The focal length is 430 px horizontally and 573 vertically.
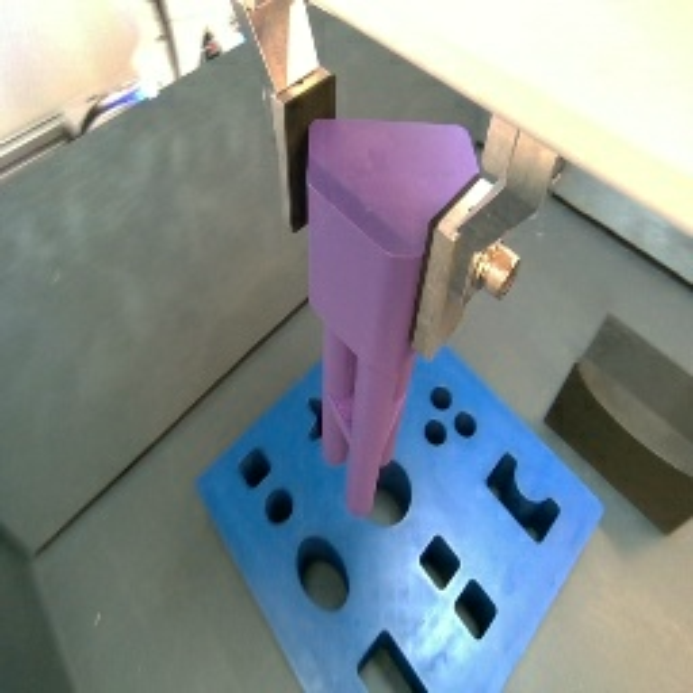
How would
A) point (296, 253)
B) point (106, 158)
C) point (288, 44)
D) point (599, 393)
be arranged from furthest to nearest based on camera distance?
point (296, 253) → point (599, 393) → point (106, 158) → point (288, 44)

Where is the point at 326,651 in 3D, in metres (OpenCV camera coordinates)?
(-0.008, 0.149, 0.278)

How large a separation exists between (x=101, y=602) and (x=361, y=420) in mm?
290

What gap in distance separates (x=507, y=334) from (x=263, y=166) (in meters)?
0.283

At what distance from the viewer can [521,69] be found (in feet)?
0.217

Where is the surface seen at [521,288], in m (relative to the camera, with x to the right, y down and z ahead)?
(0.208, -0.052, 0.481)

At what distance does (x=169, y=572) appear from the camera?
1.155ft

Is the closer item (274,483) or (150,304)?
(274,483)

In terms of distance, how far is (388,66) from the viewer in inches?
18.82

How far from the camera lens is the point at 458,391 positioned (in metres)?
0.365

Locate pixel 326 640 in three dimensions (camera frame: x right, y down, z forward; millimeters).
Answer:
(-8, 145, 281)

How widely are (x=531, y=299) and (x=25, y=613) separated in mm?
517

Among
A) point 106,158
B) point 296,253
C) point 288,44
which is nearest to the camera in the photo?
point 288,44

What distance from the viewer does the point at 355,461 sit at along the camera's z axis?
0.677 feet

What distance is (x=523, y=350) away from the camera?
442mm

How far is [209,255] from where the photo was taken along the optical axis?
1.294 feet

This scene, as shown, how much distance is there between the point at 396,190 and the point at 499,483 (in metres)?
0.282

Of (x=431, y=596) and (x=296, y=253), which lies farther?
(x=296, y=253)

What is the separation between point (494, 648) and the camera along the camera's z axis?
0.276 metres

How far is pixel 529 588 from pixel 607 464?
13.7 centimetres

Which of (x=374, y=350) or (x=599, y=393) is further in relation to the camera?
(x=599, y=393)

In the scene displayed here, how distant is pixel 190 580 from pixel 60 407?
150mm

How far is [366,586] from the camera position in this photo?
296 mm
